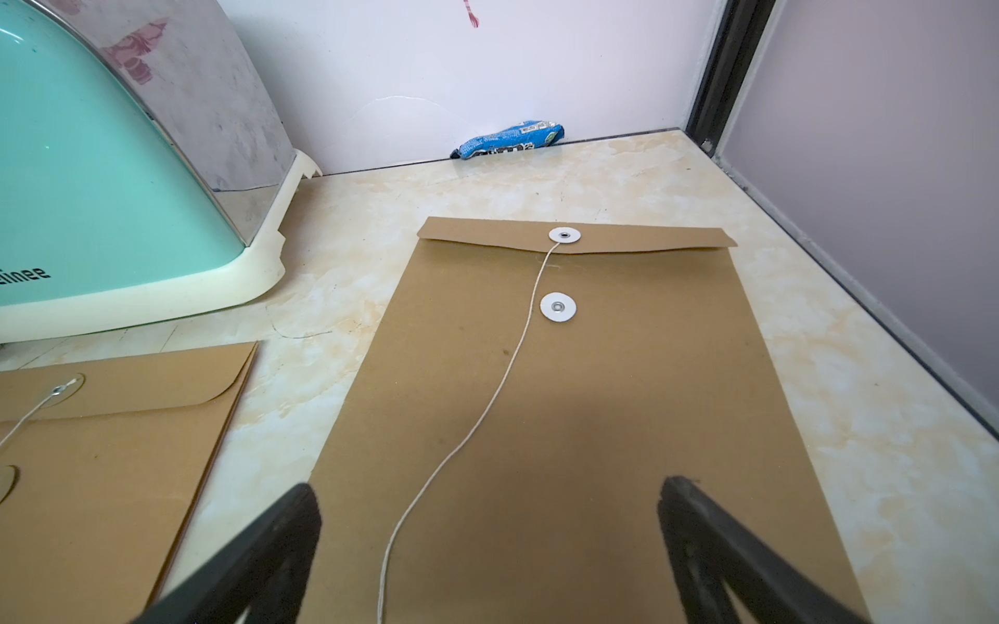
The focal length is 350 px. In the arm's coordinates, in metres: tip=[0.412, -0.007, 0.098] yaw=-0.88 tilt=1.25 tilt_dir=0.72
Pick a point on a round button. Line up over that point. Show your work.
Round button: pixel (556, 302)
Where the gripper would land: (504, 566)
Error right in the image ~ 0.041 m
Error up in the image ~ 0.144 m
Image right, in the arm's axes = (cos(yaw), sin(yaw)) = (cos(-0.88), sin(-0.88)) = (0.637, -0.771)
Image up, in the arm's axes = (-sin(yaw), cos(yaw)) = (0.771, 0.637)
Move = error right * image right + error up * image up = 0.041 * (0.637, -0.771) + 0.144 * (0.771, 0.637) = (0.137, 0.060) m
Target = tip + move = (0.412, -0.007) + (0.137, 0.060) = (0.549, 0.053) m
Distance to move = sqrt(0.137**2 + 0.060**2) = 0.150 m
Lined up to begin with (within 0.02 m)? 0.150 >= 0.02, so no
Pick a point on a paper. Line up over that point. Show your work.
Paper: pixel (112, 456)
Where the gripper would land: (504, 566)
Error right in the image ~ -0.226 m
Error up in the image ~ 0.048 m
Image right, in the arm's axes = (cos(yaw), sin(yaw)) = (cos(-0.88), sin(-0.88)) = (0.637, -0.771)
Image up, in the arm's axes = (-sin(yaw), cos(yaw)) = (0.771, 0.637)
Move = error right * image right + error up * image up = -0.226 * (0.637, -0.771) + 0.048 * (0.771, 0.637) = (-0.107, 0.205) m
Target = tip + move = (0.412, -0.007) + (-0.107, 0.205) = (0.305, 0.198) m
Distance to move = sqrt((-0.107)**2 + 0.205**2) = 0.231 m
Lined up to begin with (within 0.02 m)? 0.231 >= 0.02, so no
